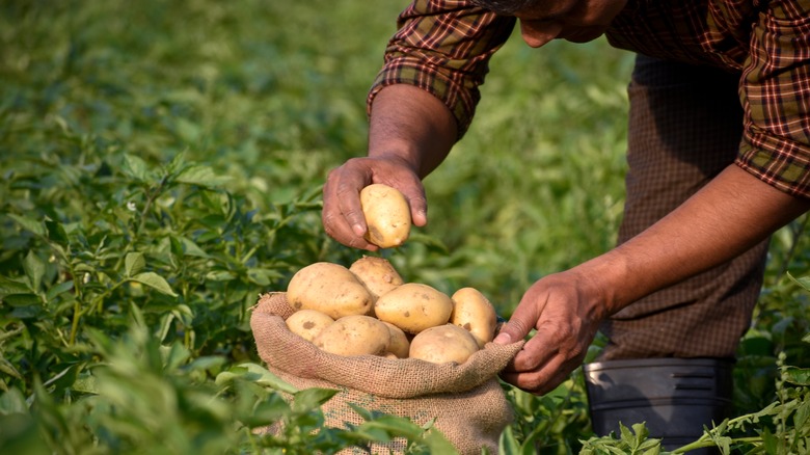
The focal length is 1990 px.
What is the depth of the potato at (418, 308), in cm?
435.9
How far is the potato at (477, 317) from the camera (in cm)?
451.6
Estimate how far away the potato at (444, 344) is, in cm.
415.2
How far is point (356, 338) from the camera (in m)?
4.086
